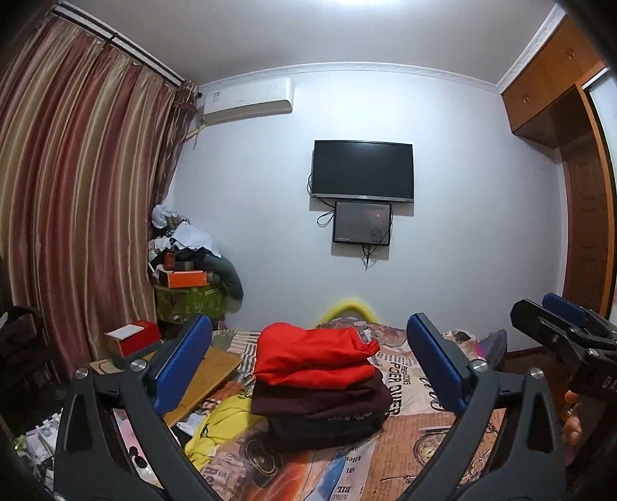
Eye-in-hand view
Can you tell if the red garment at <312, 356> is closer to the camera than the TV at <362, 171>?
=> Yes.
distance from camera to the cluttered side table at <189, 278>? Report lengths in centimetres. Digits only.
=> 134.2
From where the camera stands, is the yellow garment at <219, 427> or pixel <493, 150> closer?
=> yellow garment at <219, 427>
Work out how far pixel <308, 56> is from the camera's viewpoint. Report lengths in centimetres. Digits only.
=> 146.3
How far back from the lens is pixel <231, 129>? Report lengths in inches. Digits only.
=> 68.9
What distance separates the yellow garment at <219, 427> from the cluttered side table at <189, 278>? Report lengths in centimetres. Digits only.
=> 110.3
